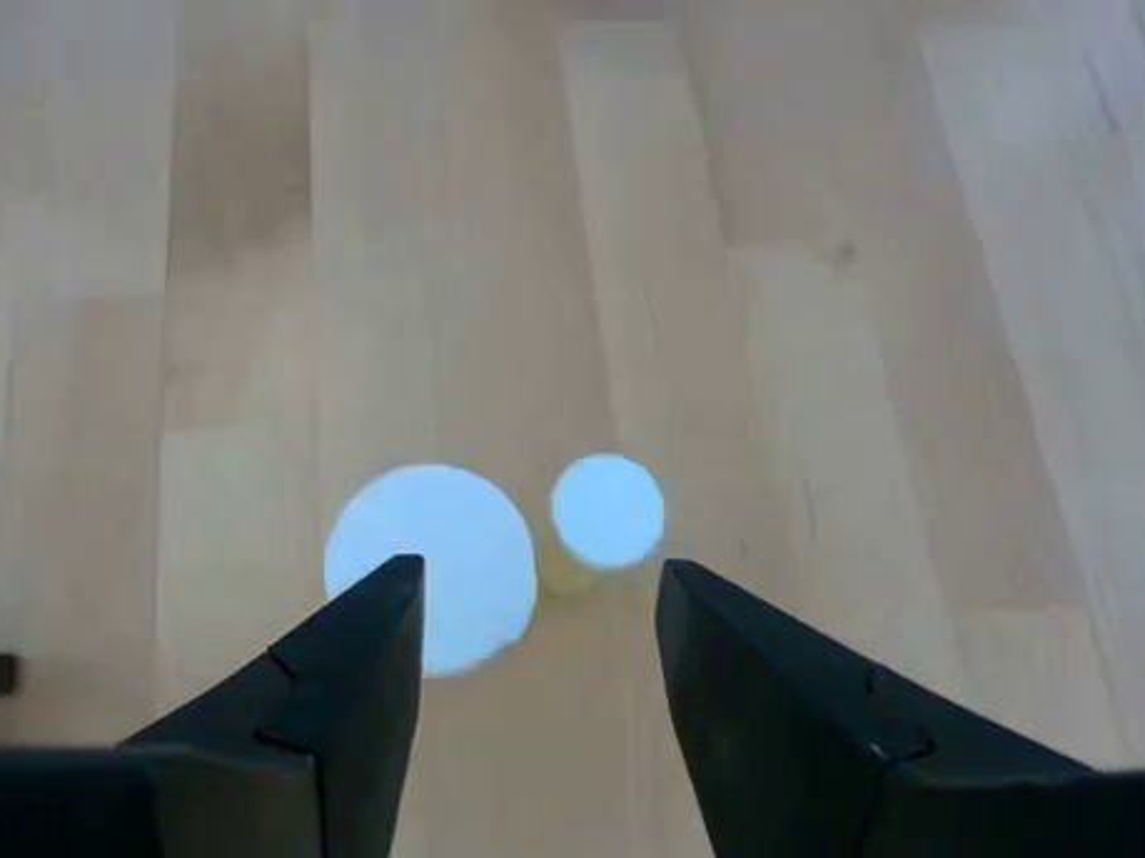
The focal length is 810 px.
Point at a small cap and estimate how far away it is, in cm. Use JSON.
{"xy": [607, 510], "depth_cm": 18.4}
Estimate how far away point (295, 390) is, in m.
0.253
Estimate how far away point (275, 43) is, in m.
0.292
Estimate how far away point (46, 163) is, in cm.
27.1
